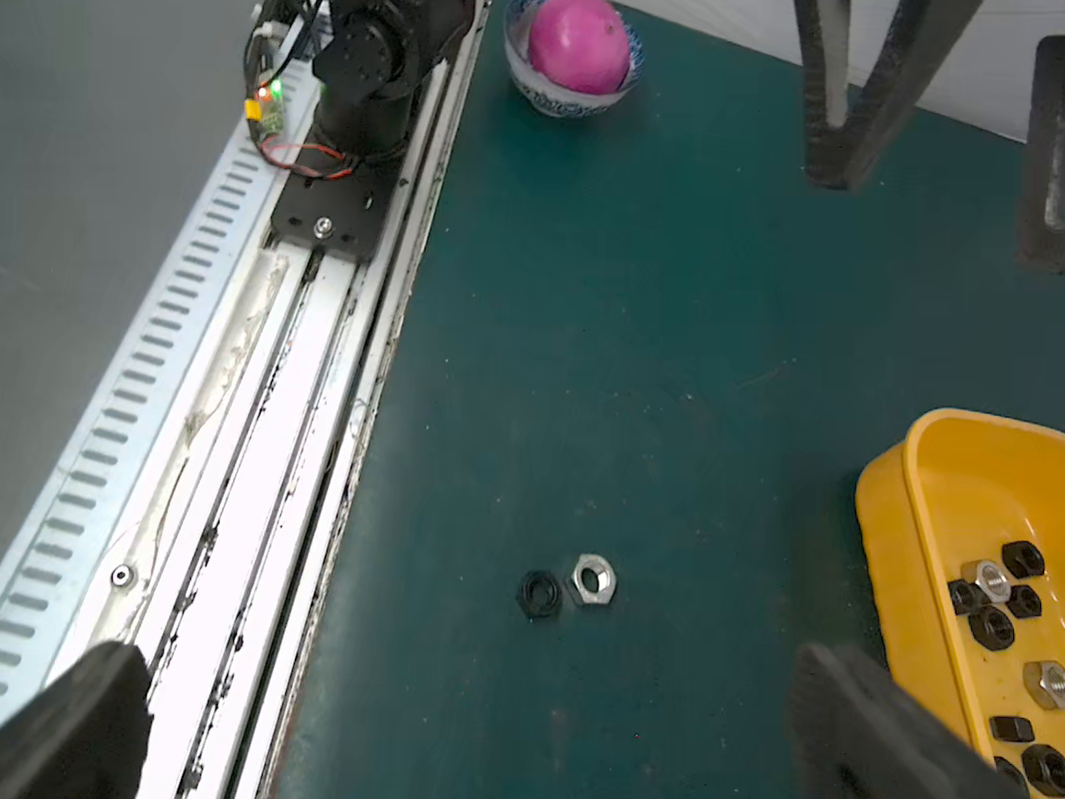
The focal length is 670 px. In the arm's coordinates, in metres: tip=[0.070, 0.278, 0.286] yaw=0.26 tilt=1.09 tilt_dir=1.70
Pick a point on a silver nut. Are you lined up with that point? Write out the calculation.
Silver nut: at (594, 576)
Spot straight below the gripper: (311, 769)
Gap right in the image ≈ 0.150 m
Gap up in the image ≈ 0.090 m
Image right, in the arm's axes = (cos(yaw), sin(yaw)) = (cos(0.26), sin(0.26)) = (0.966, 0.257)
Image up, in the arm's axes = (-sin(yaw), cos(yaw)) = (-0.257, 0.966)
Move = gap right × image right + gap up × image up = 0.150 × (0.966, 0.257) + 0.090 × (-0.257, 0.966) = (0.122, 0.125) m
Goal = tip + move = (0.070, 0.278) + (0.122, 0.125) = (0.192, 0.403) m
Distance to move = √(0.122² + 0.125²) = 0.175 m
Lined up (within 0.02 m)? 0.175 ≥ 0.02, so no
